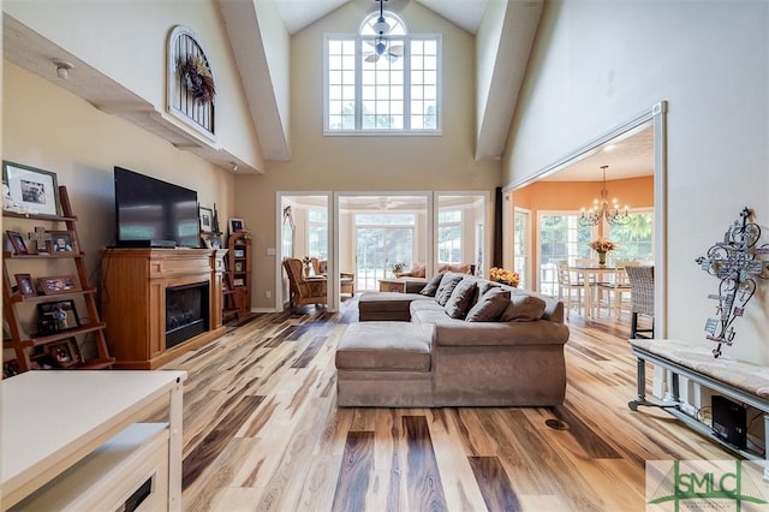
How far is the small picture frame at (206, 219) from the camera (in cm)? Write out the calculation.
Endpoints: (205, 206), (206, 232)
Real span: about 38.9 cm
Apparent span = sqrt((206 - 205)^2 + (232 - 206)^2) = 26 px
Focal length: about 380 px
Depth = focal length * real span / apparent span = 380 * 38.9 / 26 = 568.5 cm
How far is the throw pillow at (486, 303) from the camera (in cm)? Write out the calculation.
Endpoints: (502, 287), (474, 322)
Real span: about 34.9 cm
Apparent span = sqrt((502 - 474)^2 + (322 - 287)^2) = 45 px
Depth = focal length * real span / apparent span = 380 * 34.9 / 45 = 294.7 cm
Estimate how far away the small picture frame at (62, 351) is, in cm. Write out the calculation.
Endpoints: (48, 355), (77, 345)
Real span: about 24.8 cm
Apparent span = sqrt((77 - 48)^2 + (355 - 345)^2) = 31 px
Depth = focal length * real span / apparent span = 380 * 24.8 / 31 = 304.0 cm
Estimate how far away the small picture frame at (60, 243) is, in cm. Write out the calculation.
Endpoints: (49, 242), (75, 242)
Real span: about 21.0 cm
Apparent span = 75 - 49 = 26 px
Depth = focal length * real span / apparent span = 380 * 21.0 / 26 = 306.9 cm
